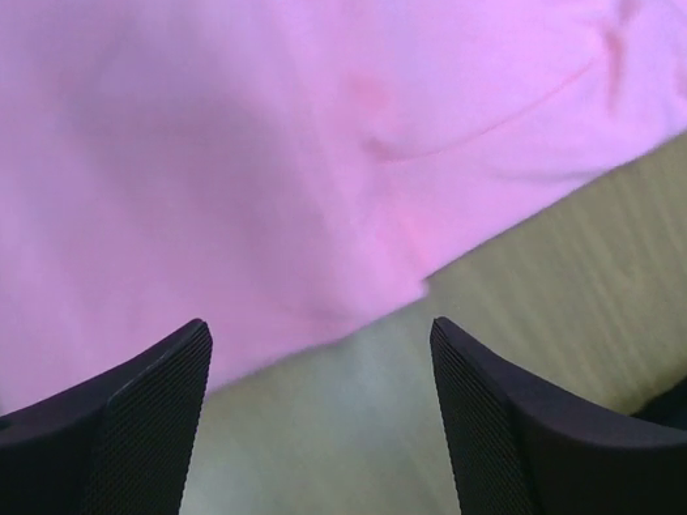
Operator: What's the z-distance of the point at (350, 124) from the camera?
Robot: 255 millimeters
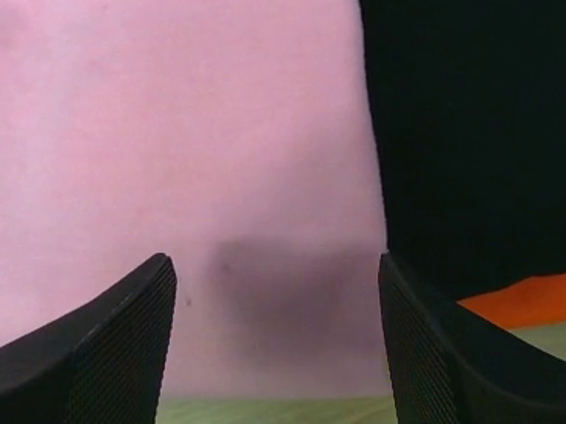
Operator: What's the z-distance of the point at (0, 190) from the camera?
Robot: 203 millimeters
